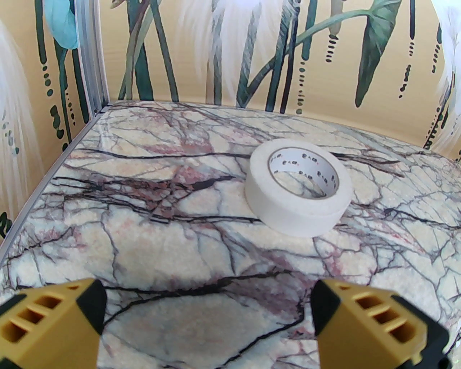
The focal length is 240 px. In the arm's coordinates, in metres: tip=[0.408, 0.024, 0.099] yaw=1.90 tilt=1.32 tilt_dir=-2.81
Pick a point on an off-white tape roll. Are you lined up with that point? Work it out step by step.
Off-white tape roll: pixel (292, 214)
Going straight down, the gripper lands at: (197, 330)
Offset right in the image ≈ 0.083 m
Offset up in the image ≈ 0.088 m
Image right, in the arm's axes = (cos(yaw), sin(yaw)) = (cos(1.90), sin(1.90)) = (-0.323, 0.946)
Image up, in the arm's axes = (-sin(yaw), cos(yaw)) = (-0.946, -0.323)
Move = offset right · image right + offset up · image up = 0.083 · (-0.323, 0.946) + 0.088 · (-0.946, -0.323) = (-0.110, 0.050) m
Target = tip + move = (0.408, 0.024) + (-0.110, 0.050) = (0.298, 0.074) m
Distance to move = √((-0.110)² + 0.050²) = 0.121 m
Lined up (within 0.02 m)? 0.121 ≥ 0.02, so no
